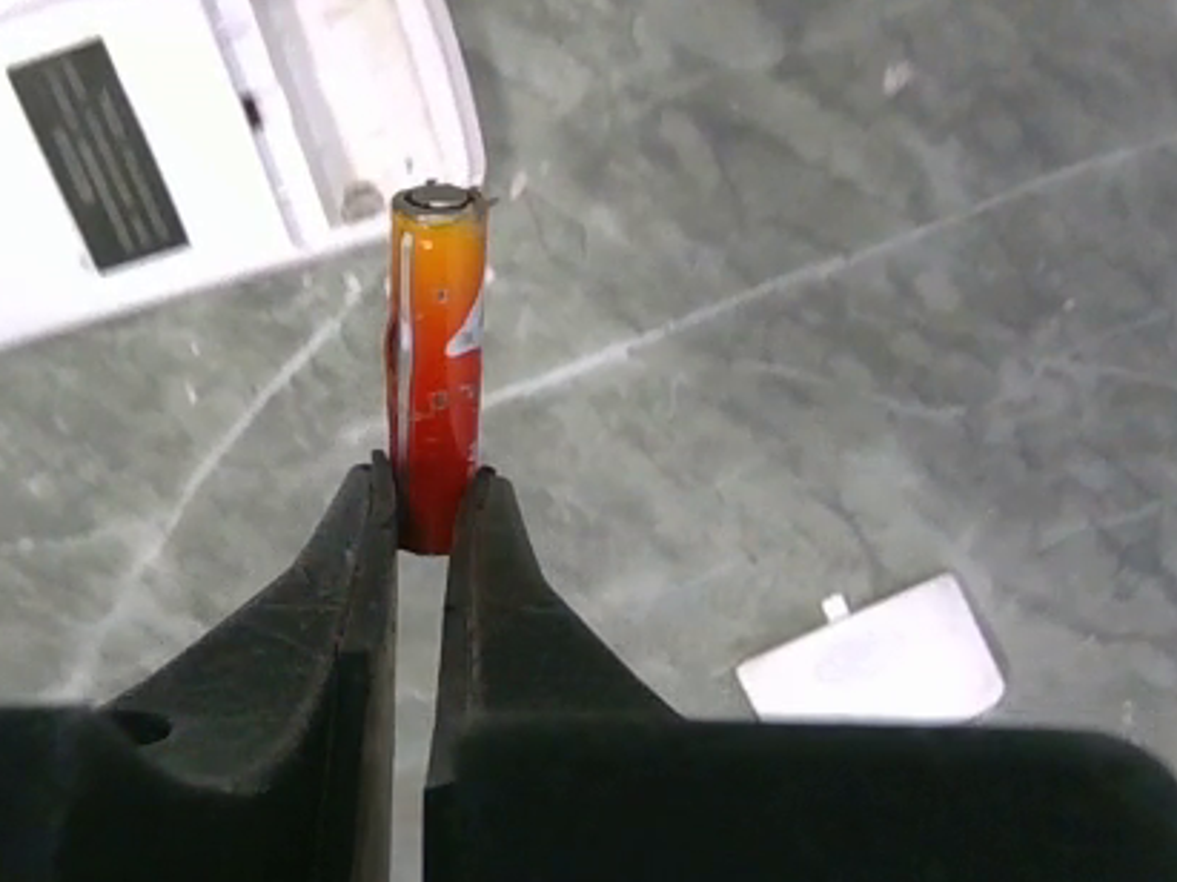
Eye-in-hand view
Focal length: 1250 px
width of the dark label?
1.6 centimetres
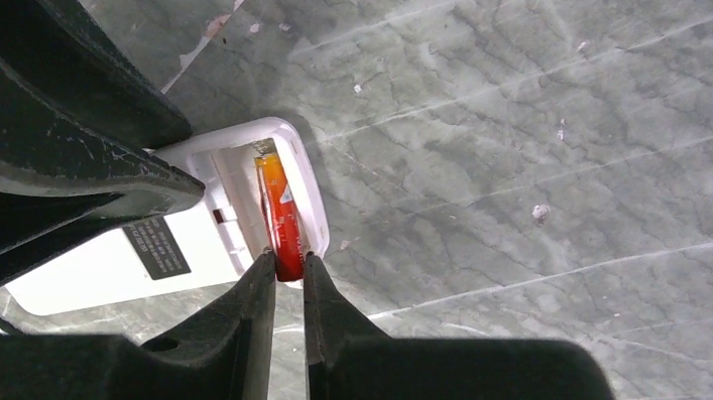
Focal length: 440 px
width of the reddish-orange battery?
1.1 centimetres
